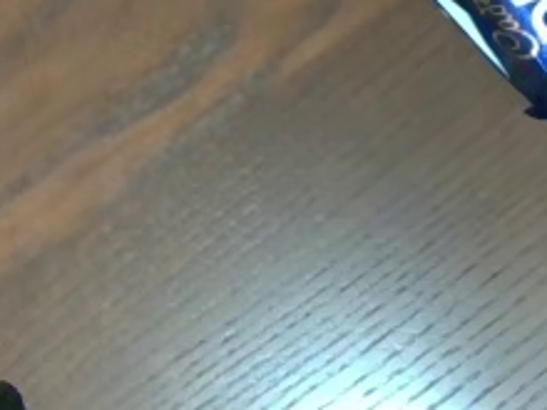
Question: Please report the distance between the lens and the point at (x=215, y=346).
Answer: 23.9 centimetres

Question: What's the camera depth reading for the point at (x=202, y=324)?
Answer: 23.8 centimetres

Question: What is the distance between the camera and the point at (x=369, y=33)?
Answer: 21.7 centimetres

Question: How far back from the lens is the point at (x=493, y=70)?
Answer: 21.6 centimetres

Question: The point at (x=50, y=21) is how far from the camera?
Answer: 22.5 centimetres

